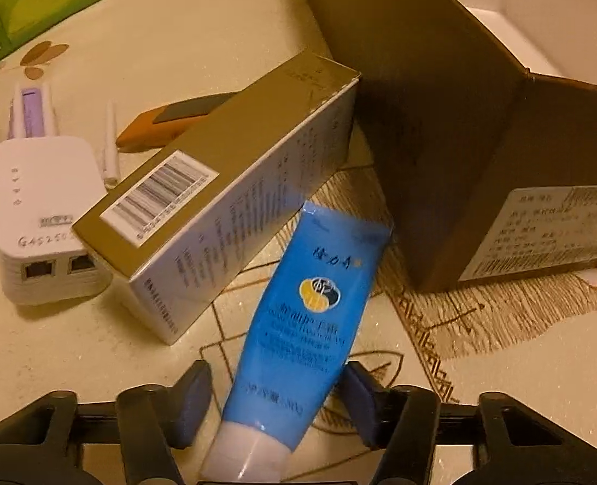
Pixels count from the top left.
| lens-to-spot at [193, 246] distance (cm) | 13.9 |
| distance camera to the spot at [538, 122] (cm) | 9.8 |
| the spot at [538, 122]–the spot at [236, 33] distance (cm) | 29.0 |
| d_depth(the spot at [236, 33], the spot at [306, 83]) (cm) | 14.4 |
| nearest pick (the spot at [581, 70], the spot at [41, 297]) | spot at [41, 297] |
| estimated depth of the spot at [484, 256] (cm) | 15.9 |
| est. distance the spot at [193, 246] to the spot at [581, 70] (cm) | 38.1 |
